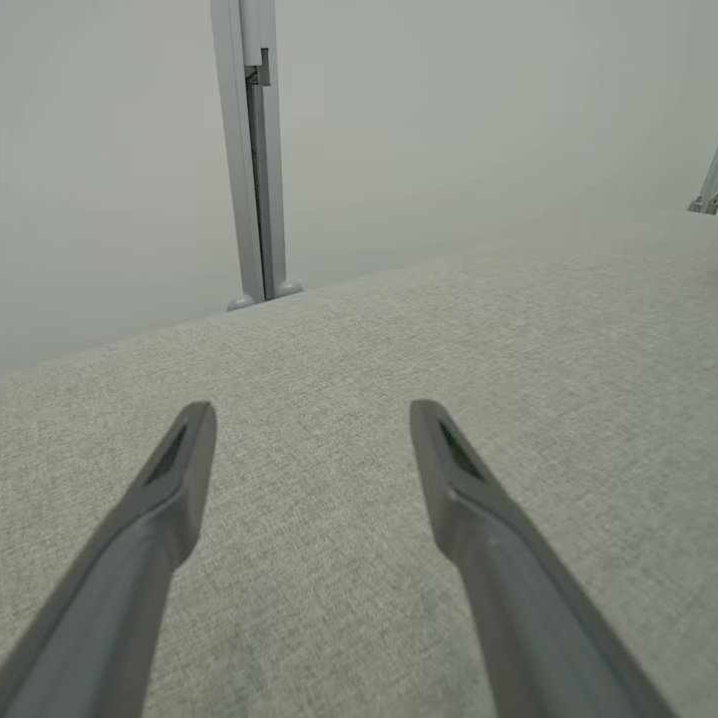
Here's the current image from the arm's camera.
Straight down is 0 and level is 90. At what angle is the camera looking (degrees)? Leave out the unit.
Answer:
59
